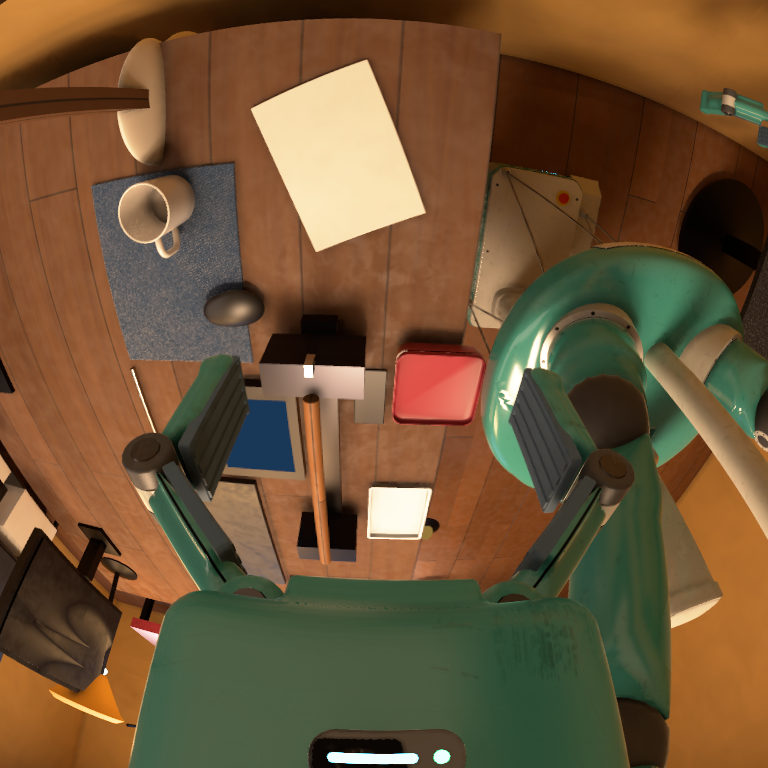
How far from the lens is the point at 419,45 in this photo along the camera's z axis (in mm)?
408

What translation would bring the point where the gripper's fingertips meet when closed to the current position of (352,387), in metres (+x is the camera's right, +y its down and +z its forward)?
(-0.047, 0.004, 0.466)

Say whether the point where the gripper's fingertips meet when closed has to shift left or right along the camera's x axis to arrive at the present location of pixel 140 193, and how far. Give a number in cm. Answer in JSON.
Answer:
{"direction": "left", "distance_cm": 36.8}

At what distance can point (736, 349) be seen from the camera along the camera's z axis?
462 mm

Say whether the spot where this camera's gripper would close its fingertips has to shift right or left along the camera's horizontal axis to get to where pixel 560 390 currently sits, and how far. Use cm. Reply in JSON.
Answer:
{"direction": "right", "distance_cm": 5.8}

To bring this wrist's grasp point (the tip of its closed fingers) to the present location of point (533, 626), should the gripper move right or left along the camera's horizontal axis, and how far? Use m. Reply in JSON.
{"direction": "right", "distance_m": 0.023}

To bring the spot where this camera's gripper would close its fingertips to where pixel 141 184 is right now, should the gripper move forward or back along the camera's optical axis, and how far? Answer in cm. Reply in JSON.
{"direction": "forward", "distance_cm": 28.6}

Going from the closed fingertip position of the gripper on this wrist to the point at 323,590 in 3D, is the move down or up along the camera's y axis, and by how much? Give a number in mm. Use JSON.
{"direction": "down", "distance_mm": 31}

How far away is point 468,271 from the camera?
61.6 cm

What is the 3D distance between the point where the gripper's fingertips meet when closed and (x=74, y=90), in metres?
0.477

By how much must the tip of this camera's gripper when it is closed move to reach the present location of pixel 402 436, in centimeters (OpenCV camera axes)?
(4.0, 10.9, 69.0)

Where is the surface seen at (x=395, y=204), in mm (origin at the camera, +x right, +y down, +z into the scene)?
(17, -265, 545)

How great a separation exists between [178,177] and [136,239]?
0.387 ft

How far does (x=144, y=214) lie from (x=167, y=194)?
3.96 inches

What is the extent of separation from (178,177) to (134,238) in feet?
0.387

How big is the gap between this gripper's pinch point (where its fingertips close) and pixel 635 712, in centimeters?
26.9

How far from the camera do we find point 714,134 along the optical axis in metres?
0.955

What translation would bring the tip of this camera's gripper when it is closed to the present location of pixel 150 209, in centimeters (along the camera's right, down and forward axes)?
(-37.6, -28.3, 38.4)

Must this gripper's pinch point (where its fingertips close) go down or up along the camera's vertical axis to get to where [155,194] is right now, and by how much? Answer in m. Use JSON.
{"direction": "up", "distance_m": 0.304}

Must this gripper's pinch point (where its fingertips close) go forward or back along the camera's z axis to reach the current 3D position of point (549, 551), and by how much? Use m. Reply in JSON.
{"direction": "back", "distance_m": 0.063}
